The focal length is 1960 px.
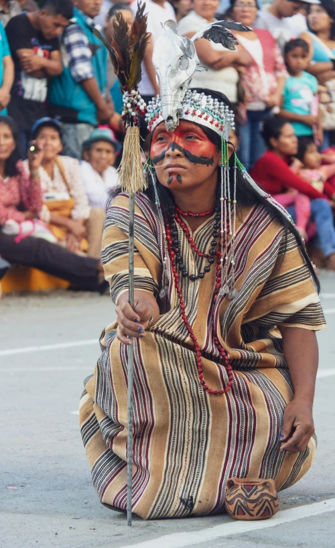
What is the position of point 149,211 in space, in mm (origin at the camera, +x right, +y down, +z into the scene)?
(-60, -213, 6652)

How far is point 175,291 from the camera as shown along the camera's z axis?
6453mm

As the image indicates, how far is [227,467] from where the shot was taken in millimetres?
6203

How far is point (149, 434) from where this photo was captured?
6230 millimetres

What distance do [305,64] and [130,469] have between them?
14.4 meters

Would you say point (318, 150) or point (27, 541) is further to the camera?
point (318, 150)

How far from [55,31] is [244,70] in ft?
9.44

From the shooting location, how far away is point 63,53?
629 inches

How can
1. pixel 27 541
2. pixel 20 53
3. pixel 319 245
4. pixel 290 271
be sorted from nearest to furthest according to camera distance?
1. pixel 27 541
2. pixel 290 271
3. pixel 20 53
4. pixel 319 245

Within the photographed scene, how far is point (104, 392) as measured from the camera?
6344 millimetres

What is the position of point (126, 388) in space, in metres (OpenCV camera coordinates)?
(-0.13, 0.36, 6.19)

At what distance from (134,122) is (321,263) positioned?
14342 millimetres

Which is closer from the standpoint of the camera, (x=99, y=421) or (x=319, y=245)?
(x=99, y=421)

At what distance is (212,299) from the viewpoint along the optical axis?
21.4ft

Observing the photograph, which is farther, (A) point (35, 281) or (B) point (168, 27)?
(A) point (35, 281)

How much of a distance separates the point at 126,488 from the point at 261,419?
49 centimetres

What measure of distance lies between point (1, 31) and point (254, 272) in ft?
29.0

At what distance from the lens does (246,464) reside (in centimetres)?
622

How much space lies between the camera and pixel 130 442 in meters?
6.01

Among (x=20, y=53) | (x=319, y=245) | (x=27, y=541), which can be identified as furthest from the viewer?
(x=319, y=245)

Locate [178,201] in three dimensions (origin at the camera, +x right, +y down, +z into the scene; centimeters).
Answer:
(4, -25, 675)

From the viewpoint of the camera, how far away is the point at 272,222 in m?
6.69

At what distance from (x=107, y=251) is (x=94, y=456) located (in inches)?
26.8
